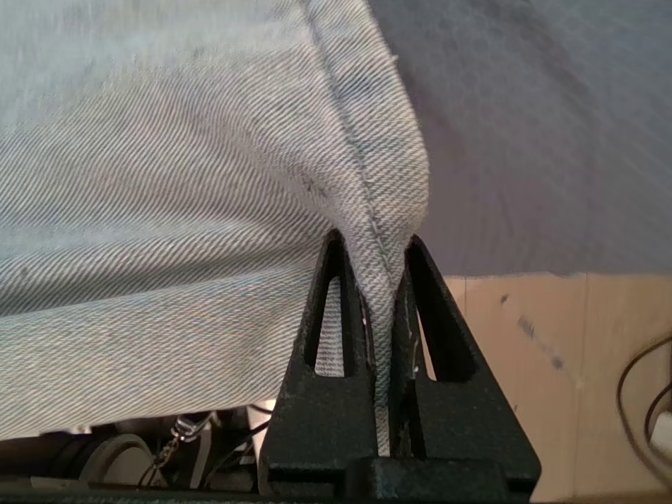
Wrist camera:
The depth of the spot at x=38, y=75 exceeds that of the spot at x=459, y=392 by 10.1cm.
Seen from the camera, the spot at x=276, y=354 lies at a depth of 15.5cm.
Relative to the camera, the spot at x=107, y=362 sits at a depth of 15.6cm.
